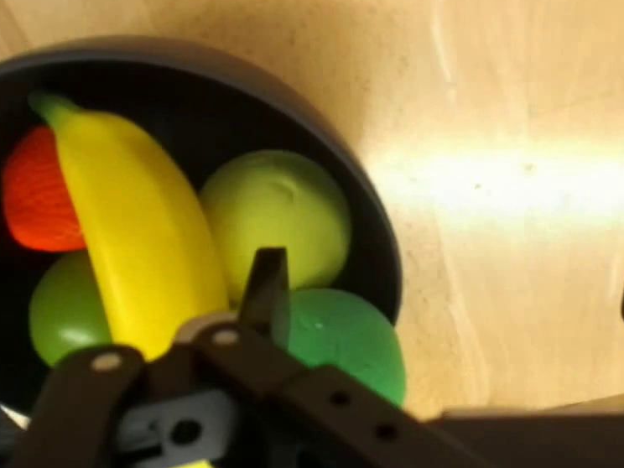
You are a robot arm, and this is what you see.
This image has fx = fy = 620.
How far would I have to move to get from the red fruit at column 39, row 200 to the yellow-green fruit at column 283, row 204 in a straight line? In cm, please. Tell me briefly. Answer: Approximately 8.6 cm.
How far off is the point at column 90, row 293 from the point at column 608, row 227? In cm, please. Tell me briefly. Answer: 22.6 cm
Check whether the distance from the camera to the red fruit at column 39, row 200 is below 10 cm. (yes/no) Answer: No
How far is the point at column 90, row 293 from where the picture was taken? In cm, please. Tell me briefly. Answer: Depth: 23.8 cm.
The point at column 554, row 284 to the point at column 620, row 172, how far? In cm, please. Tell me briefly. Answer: That's roughly 6.3 cm.
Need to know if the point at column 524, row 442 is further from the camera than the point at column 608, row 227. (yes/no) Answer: No
